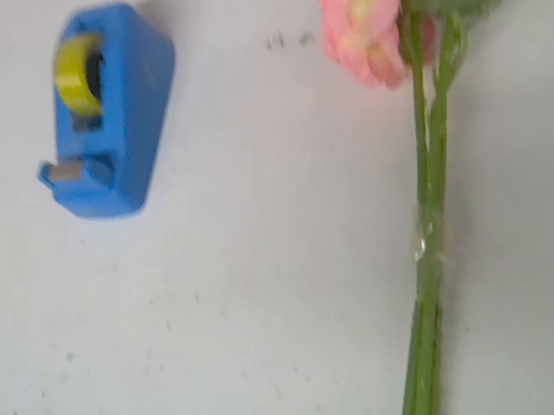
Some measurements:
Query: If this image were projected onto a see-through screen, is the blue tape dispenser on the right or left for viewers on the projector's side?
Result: left
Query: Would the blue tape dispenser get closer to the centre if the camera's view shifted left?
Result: yes
